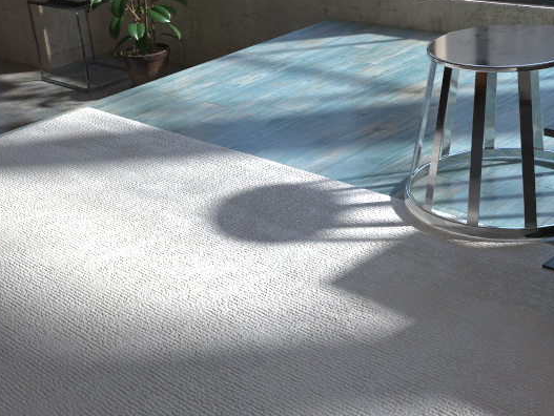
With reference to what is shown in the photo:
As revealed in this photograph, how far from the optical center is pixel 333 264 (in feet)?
8.55

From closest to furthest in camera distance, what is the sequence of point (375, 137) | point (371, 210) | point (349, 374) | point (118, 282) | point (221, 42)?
point (349, 374), point (118, 282), point (371, 210), point (375, 137), point (221, 42)

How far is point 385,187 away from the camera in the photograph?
3051mm

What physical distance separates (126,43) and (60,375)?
4845mm

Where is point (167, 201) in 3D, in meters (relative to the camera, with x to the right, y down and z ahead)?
(-0.36, -0.02, 3.09)

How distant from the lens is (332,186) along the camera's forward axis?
10.1 feet

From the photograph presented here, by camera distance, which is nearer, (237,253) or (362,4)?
(237,253)

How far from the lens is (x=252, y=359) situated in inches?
86.8

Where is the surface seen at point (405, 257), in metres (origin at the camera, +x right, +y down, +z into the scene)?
(0.35, 0.14, 2.61)

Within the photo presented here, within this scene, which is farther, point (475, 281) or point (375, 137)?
point (375, 137)

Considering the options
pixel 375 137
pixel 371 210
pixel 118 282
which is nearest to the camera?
pixel 118 282

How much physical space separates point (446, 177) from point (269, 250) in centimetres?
72

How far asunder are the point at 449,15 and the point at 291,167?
1.80 m

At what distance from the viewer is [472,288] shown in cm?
243

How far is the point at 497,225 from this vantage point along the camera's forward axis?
274cm

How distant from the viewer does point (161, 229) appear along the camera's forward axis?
114 inches

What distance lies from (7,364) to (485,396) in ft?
3.69

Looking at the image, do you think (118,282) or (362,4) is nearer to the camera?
(118,282)

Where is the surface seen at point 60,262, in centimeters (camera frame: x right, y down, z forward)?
(-64, 16, 275)

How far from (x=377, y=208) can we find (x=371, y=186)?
183 mm

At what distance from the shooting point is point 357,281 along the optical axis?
2511mm

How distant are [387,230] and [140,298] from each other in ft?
2.48

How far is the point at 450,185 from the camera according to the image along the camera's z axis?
302 cm
